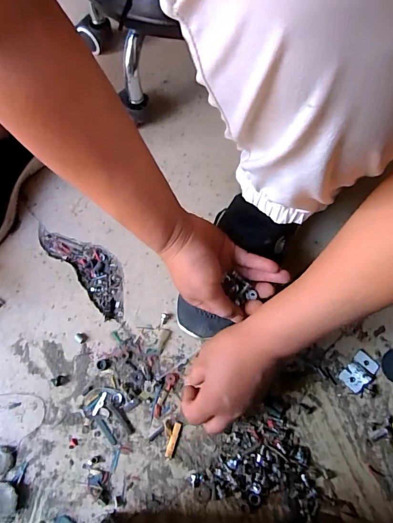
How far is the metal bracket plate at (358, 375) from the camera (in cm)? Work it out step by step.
Edges: (372, 358), (347, 387)
True size ~ 4.4 cm
Size in the image = sqrt((372 - 347)**2 + (387 - 358)**2) = 38 px
Focal length ~ 370 px
Distance from the camera = focal length * true size / size in the image = 370 * 4.4 / 38 = 42.8 cm
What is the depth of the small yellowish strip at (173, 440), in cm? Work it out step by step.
Edges: (179, 422), (167, 458)
True size ~ 4.2 cm
Size in the image = sqrt((179 - 167)**2 + (458 - 422)**2) = 38 px
Distance from the camera = focal length * true size / size in the image = 370 * 4.2 / 38 = 40.9 cm
